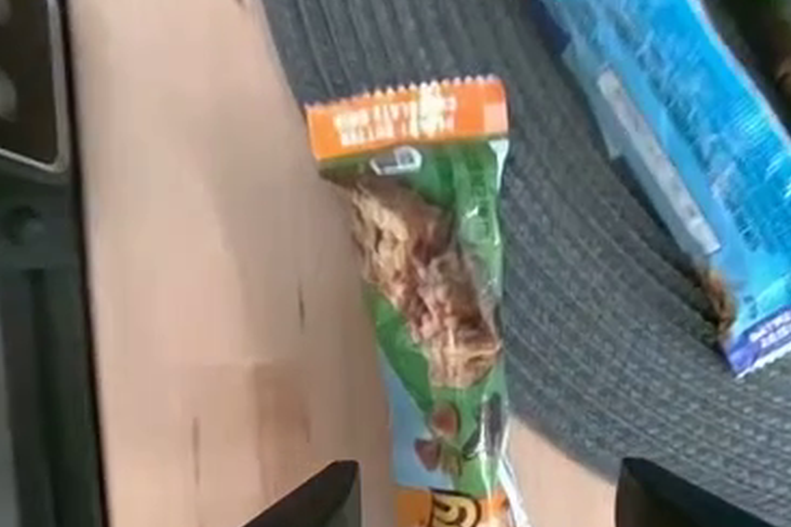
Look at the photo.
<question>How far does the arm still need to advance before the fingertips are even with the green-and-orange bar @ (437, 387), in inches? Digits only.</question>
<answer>1.8</answer>
